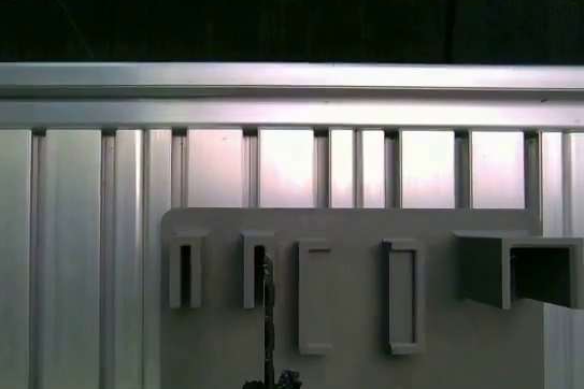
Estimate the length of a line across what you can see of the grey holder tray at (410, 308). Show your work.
True size ~ 20.7 cm
Edges: (162, 338), (542, 340)
Size in pixels = sqrt((542 - 162)**2 + (340 - 338)**2) = 380 px
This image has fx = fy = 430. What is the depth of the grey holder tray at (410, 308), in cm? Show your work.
Distance from the camera = focal length * true size / size in pixels = 430 * 20.7 / 380 = 23.4 cm
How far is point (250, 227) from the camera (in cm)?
22.9
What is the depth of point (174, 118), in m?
0.236
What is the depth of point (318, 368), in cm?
22.8
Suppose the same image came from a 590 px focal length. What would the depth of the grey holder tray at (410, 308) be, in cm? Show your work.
Distance from the camera = focal length * true size / size in pixels = 590 * 20.7 / 380 = 32.1 cm
